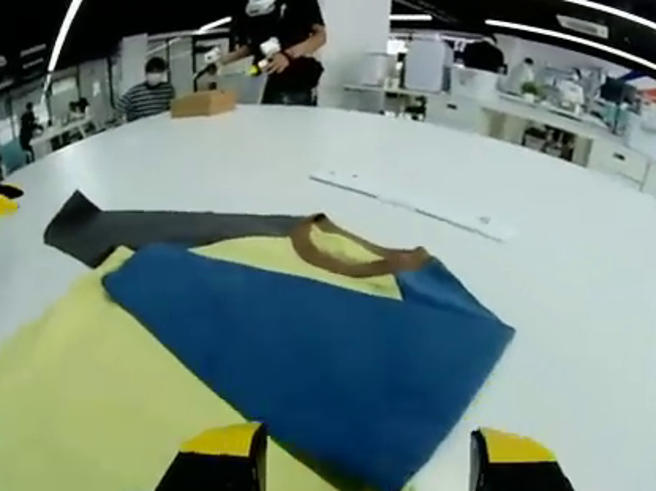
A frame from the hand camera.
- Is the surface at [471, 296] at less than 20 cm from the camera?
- nope
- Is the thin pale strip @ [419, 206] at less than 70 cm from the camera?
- yep
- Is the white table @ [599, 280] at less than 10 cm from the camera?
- nope
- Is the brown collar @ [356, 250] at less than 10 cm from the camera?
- nope
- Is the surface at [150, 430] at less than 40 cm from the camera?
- yep
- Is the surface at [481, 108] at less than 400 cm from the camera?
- yep
